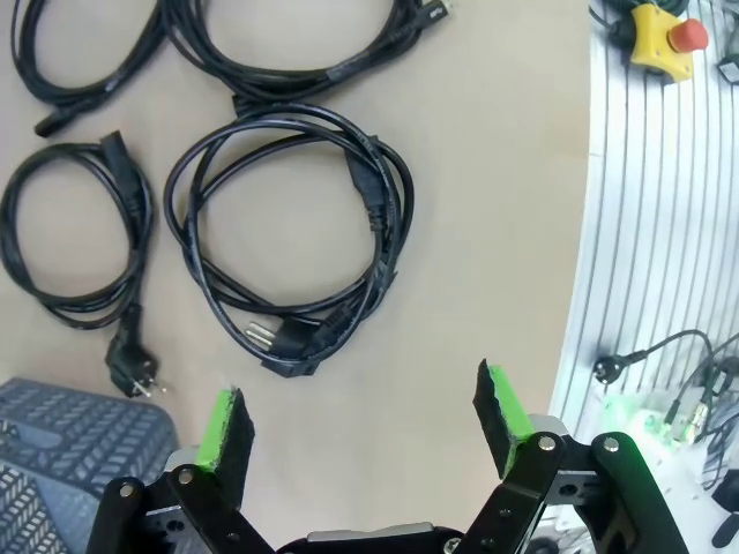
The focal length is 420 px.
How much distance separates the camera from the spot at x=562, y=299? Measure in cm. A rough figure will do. 29
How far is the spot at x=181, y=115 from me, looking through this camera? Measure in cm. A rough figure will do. 25
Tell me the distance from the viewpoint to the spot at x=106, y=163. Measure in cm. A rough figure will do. 23
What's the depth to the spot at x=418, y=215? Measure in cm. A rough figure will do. 28
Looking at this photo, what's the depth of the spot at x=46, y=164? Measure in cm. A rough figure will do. 25
